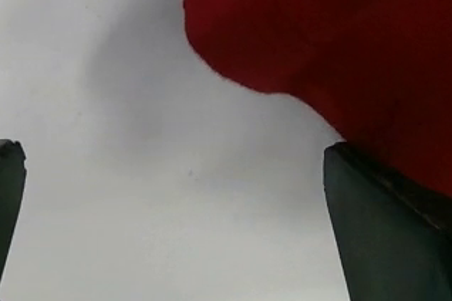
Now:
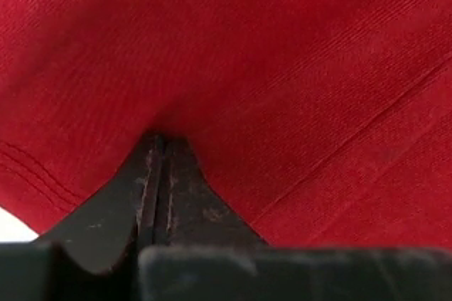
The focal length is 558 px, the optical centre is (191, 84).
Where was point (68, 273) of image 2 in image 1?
on the gripper
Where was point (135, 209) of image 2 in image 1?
on the gripper
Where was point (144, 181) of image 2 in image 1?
on the gripper
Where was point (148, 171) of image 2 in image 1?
on the gripper
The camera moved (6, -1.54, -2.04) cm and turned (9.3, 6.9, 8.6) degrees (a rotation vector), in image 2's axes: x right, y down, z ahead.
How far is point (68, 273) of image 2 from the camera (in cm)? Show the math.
Match in image 1: it moves with the camera, so can't triangulate
Depth by eye ≈ 4.0 cm
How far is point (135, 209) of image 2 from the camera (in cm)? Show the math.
Match in image 1: it moves with the camera, so can't triangulate
Depth by eye ≈ 9.3 cm
